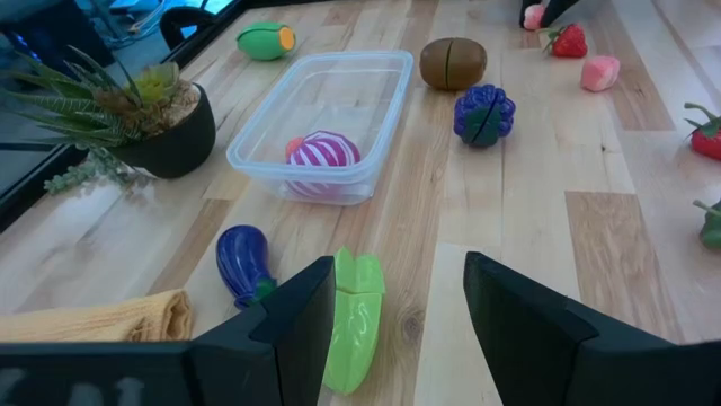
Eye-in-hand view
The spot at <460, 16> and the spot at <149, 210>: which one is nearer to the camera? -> the spot at <149, 210>
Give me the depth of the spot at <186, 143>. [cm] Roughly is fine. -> 33 centimeters
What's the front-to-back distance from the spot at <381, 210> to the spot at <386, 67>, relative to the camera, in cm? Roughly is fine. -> 7 centimeters
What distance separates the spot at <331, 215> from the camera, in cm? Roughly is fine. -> 29 centimeters
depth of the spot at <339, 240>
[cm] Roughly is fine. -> 27 centimeters
